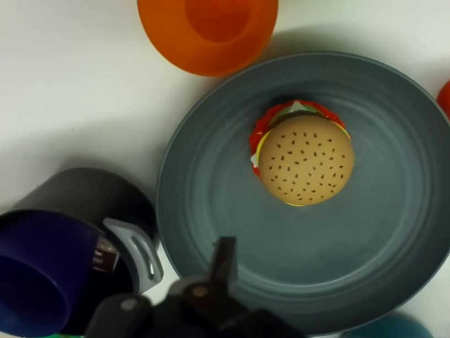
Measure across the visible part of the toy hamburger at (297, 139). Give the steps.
True span ≈ 7.9 cm
Opposite edges: (288, 102), (314, 203)
Apparent span = √((314 − 288)² + (203 − 102)²) = 104 px
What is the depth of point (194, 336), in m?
0.114
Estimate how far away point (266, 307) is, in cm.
38.9
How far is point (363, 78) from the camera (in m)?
0.301
